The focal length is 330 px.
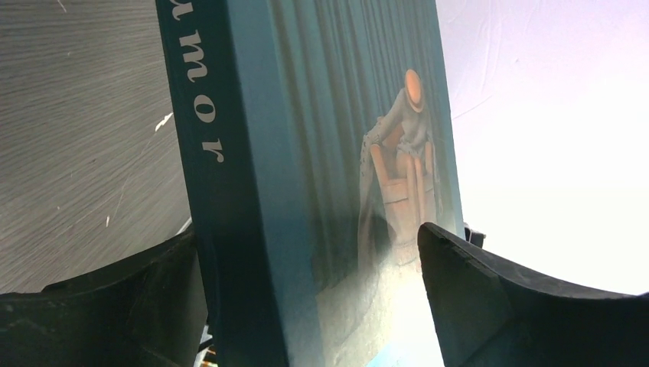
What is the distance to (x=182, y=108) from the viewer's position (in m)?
0.085

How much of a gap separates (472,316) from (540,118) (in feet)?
1.902

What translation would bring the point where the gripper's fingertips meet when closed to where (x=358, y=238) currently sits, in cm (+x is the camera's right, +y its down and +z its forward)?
(1.5, 0.2, -2.5)

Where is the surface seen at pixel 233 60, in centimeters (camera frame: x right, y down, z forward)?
(-2.2, -3.0, 8.0)

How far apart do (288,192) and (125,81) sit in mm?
176

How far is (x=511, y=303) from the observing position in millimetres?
73

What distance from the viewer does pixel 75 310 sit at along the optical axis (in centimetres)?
6.0

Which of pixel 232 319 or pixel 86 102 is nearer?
pixel 232 319

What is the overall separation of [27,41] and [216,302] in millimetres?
140

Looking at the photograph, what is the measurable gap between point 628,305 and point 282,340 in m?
0.074

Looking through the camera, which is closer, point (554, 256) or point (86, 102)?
point (86, 102)

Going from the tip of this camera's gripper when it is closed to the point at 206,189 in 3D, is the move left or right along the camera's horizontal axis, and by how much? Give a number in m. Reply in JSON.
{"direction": "left", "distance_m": 0.029}

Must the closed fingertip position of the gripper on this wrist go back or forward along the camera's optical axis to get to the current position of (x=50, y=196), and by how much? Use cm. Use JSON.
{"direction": "forward", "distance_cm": 2.6}

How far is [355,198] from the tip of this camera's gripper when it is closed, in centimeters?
3.2

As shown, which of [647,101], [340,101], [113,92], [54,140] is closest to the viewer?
[340,101]

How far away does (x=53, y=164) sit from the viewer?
17.1cm

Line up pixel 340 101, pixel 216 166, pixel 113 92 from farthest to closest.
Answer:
pixel 113 92, pixel 340 101, pixel 216 166

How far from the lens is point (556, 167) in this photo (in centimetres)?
58.7

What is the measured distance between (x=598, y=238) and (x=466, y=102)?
0.406m

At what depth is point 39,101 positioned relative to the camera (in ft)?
0.496

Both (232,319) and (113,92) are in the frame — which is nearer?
(232,319)

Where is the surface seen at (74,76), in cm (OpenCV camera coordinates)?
(-12.8, -5.6, 16.7)

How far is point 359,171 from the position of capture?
0.127 m

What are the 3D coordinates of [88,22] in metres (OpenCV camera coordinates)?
(-0.119, -0.083, 0.165)

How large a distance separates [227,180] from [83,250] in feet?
0.637

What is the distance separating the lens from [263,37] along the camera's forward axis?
0.287 feet

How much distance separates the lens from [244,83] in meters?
0.082
